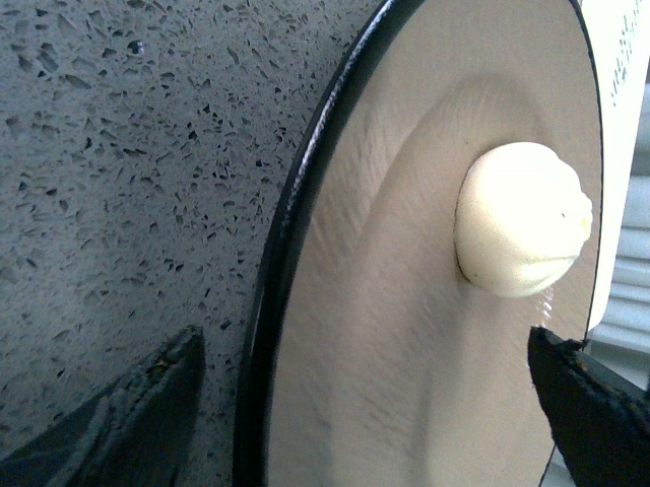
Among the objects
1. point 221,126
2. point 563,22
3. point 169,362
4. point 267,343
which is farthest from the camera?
point 563,22

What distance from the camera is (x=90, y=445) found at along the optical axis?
61 mm

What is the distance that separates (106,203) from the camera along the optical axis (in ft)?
0.28

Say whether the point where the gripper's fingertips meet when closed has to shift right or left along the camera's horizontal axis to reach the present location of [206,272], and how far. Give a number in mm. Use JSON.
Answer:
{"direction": "left", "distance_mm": 39}

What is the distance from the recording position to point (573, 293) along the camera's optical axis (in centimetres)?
20.9

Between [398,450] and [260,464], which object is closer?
[260,464]

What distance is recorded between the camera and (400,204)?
0.12m

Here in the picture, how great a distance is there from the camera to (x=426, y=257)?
138mm

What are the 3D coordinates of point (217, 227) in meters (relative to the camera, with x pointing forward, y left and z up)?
(0.106, 0.028, 0.005)

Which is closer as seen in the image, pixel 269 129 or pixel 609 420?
pixel 609 420

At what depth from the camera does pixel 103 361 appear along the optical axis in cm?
8.9

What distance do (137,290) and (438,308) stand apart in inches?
4.07

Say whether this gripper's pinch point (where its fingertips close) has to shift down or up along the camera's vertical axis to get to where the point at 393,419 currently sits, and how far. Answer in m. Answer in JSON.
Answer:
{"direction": "down", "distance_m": 0.035}

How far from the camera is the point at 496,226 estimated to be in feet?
0.44

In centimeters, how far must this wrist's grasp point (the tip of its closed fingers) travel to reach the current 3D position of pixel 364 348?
1.8

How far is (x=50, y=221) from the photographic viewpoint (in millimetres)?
79

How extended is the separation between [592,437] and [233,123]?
0.11 m

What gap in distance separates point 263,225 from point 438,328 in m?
0.08

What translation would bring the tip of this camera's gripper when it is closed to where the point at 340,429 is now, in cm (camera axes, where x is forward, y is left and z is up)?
(0.8, 0.4, -2.6)

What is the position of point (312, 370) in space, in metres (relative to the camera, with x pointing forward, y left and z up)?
(0.075, 0.002, -0.023)

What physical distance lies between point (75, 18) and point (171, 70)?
0.064ft

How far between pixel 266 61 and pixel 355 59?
46 millimetres

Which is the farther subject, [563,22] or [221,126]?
[563,22]

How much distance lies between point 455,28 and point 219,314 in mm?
95

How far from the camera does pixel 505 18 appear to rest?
11.4 centimetres

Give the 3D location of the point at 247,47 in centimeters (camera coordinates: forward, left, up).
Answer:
(10.4, 2.0, 5.2)

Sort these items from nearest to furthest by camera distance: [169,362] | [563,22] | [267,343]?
[267,343], [169,362], [563,22]
